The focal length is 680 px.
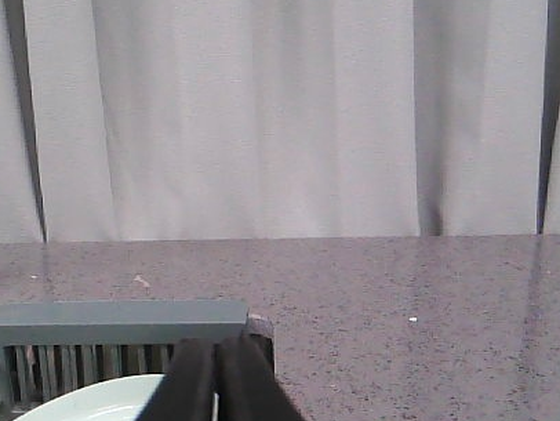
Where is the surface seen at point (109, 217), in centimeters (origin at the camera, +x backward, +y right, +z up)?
(-65.0, -16.5, -0.7)

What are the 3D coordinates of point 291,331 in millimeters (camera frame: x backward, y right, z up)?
(-463, 8, -82)

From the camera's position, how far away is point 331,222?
2.153ft

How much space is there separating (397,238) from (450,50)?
17.2 centimetres

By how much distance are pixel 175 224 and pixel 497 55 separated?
0.321 metres

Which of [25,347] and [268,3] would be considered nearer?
[25,347]

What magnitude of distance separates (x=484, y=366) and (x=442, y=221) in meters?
0.261

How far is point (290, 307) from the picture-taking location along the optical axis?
0.503m

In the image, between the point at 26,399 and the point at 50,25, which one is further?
the point at 50,25

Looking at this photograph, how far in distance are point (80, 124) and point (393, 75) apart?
286 millimetres

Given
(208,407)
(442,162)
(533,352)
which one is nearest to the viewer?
(208,407)

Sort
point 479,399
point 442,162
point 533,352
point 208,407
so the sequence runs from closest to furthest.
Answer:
point 208,407 < point 479,399 < point 533,352 < point 442,162

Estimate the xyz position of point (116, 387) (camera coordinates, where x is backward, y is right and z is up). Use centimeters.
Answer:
(-45.6, -11.1, -12.0)

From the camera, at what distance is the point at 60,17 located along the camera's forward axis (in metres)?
0.589

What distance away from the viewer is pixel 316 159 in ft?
2.106

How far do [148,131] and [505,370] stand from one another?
37.9 cm

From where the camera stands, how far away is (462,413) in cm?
36.5

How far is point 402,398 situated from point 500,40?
0.342 m

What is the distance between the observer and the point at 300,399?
0.382 meters

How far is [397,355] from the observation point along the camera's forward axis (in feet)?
1.402

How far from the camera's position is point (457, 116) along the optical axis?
63.3 centimetres

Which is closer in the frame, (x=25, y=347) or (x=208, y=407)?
(x=208, y=407)

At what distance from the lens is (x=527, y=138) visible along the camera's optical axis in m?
0.624
